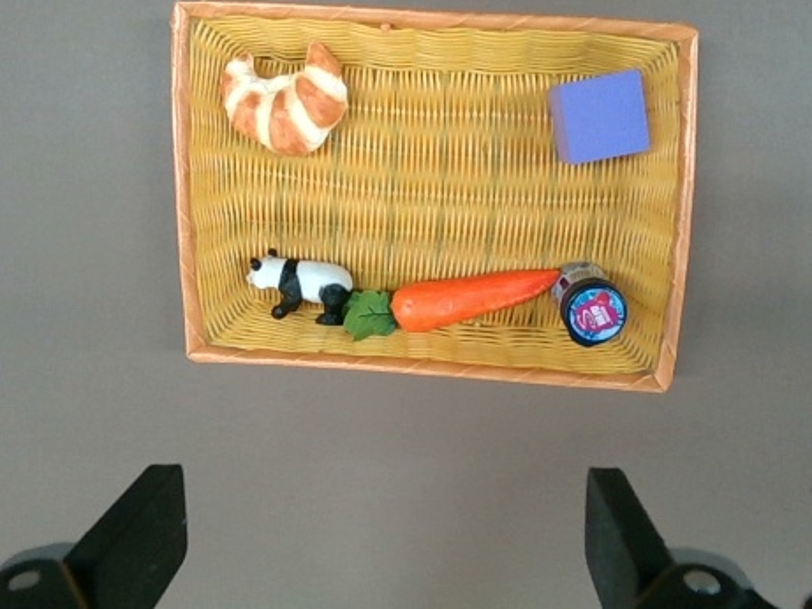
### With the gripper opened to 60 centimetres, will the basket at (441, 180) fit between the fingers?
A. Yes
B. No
A. Yes

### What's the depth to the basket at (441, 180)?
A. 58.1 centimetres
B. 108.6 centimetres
A. 58.1 centimetres

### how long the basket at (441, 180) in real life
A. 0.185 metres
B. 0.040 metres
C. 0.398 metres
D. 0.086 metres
C. 0.398 metres

